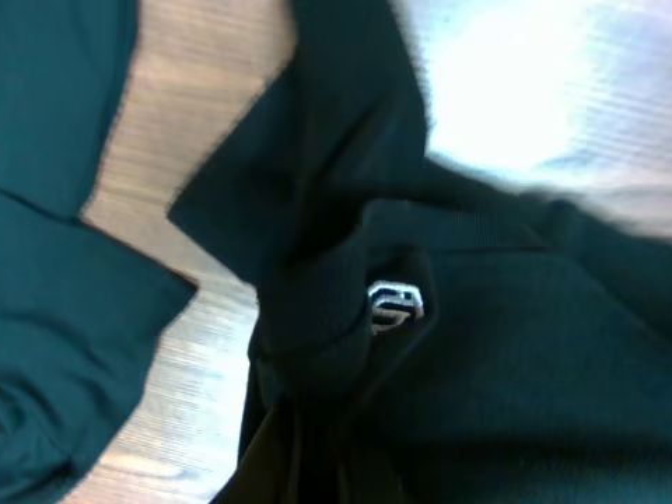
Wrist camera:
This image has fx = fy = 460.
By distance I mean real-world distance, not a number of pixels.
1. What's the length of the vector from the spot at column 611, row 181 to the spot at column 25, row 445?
about 431 millimetres
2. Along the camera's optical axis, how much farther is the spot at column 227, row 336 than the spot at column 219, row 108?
about 43 millimetres
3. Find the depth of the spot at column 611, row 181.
about 260 millimetres
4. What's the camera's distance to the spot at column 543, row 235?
about 256 millimetres
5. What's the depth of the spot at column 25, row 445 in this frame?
about 325 millimetres
